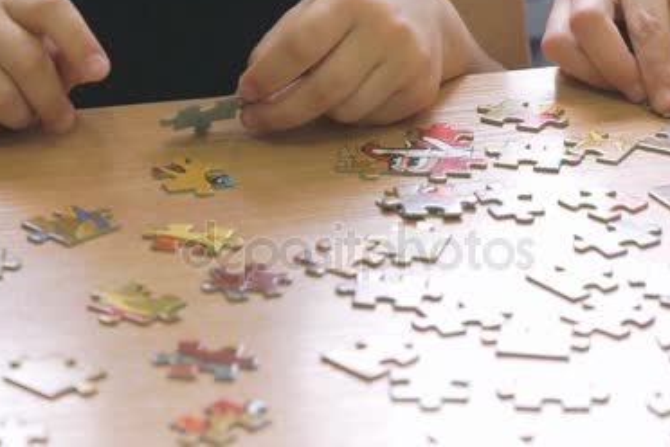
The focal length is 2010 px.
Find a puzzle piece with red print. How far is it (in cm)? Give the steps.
Location: (206, 361)
Opposite edges: (153, 361), (254, 361)
Span in pixels = 254 − 153 = 101 px
Physical span ≈ 3.5 cm
Depth = focal length × physical span ÷ span in pixels = 2010 × 3.5 ÷ 101 = 69.7 cm
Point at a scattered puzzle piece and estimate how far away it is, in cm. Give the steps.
Location: (552, 395)
Opposite edges: (496, 392), (607, 399)
Span in pixels = √((607 − 496)² + (399 − 392)²) = 111 px
Physical span ≈ 3.8 cm
Depth = focal length × physical span ÷ span in pixels = 2010 × 3.8 ÷ 111 = 68.8 cm
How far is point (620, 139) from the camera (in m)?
0.863
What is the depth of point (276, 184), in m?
0.832
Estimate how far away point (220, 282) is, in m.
0.749
